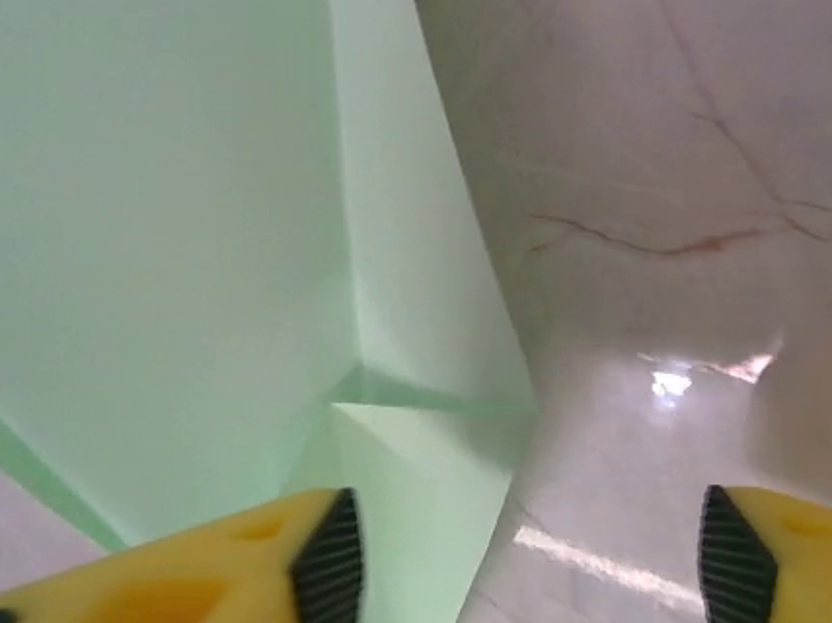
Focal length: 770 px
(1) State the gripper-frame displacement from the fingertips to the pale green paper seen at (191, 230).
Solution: 5.3 centimeters left; 2.1 centimeters up; 4.0 centimeters forward
